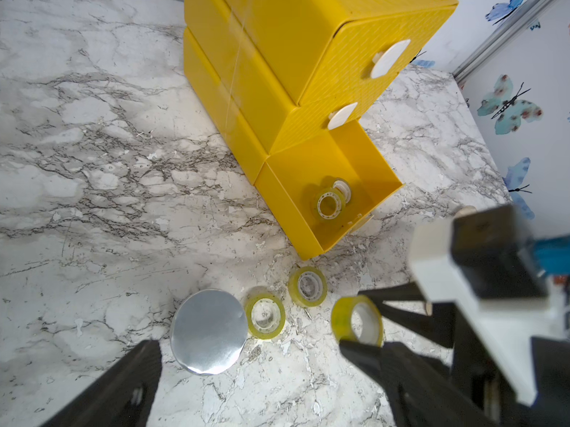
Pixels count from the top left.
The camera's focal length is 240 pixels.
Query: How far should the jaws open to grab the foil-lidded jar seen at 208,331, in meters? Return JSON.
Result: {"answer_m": 0.060}
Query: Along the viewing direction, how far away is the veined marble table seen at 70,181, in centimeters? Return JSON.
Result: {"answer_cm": 27.7}
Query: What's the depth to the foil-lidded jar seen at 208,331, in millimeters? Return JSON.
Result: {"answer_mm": 197}
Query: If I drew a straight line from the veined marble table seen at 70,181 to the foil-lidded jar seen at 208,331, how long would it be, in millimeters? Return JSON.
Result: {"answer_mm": 231}
